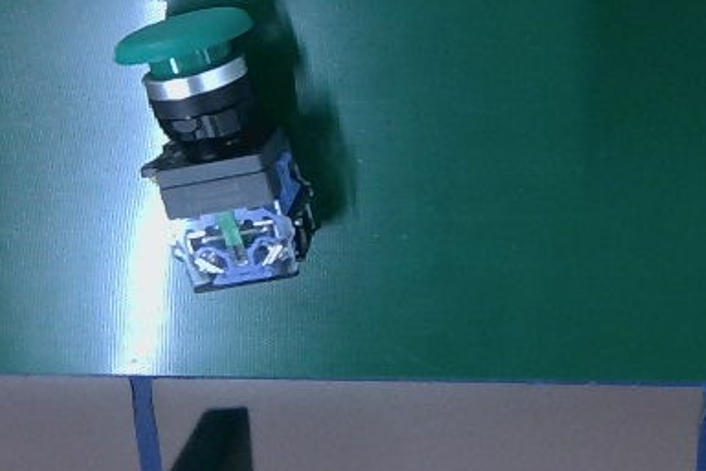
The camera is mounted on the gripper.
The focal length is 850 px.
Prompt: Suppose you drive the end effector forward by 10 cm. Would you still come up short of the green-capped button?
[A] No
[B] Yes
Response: [A]

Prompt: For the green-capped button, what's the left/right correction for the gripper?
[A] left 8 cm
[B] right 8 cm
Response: [A]

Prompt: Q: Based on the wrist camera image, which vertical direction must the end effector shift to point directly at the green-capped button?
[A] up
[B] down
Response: [A]

